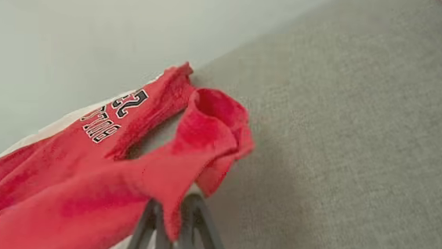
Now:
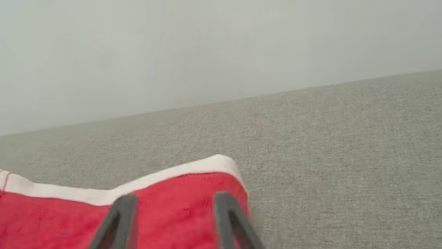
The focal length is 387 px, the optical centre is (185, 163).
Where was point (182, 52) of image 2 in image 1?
[72, 81]
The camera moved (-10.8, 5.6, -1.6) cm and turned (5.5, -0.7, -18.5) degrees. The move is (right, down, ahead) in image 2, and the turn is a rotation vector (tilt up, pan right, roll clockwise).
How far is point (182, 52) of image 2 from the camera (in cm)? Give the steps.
Same point in image 1: (72, 81)
Lens distortion: small
Without the rotation = (72, 81) rotated by (-5.5, 0.7, 18.5) degrees = (104, 89)
Parallax in x = 104 − 182 = -78 px
Pixels from centre = 104 − 185 = -81 px
Depth = (focal length × move right − pixels from centre × move ahead) / parallax = (387 × (-10.8) − (-81) × (-1.6)) / (-78) = (-4179.6 − 129.6) / (-78) = -4309.2 / (-78) = 55.2 cm
